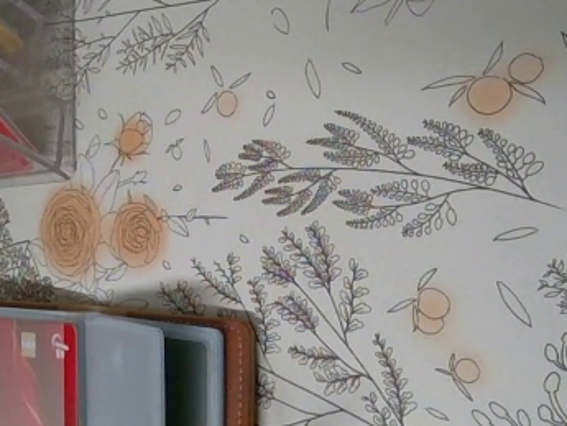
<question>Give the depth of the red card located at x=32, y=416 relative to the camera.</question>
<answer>around 265mm</answer>
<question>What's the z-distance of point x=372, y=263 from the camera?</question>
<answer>around 201mm</answer>
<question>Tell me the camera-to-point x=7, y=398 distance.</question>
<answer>around 270mm</answer>
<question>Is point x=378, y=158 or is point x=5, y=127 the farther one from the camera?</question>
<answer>point x=5, y=127</answer>
